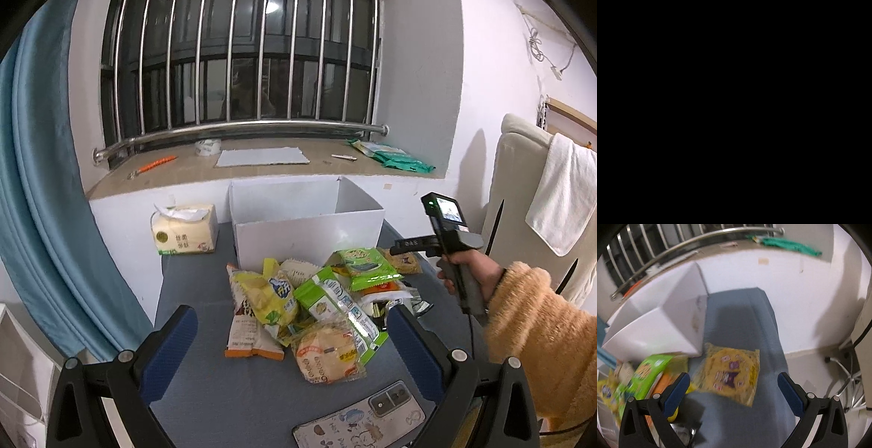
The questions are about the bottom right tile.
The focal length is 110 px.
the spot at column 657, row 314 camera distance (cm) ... 8.7
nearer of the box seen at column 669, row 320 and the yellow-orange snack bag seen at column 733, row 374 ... box
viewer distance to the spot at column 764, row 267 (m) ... 0.224
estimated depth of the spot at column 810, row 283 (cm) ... 24.5
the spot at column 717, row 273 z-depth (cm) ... 24.0
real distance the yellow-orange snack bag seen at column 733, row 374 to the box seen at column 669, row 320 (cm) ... 11.1
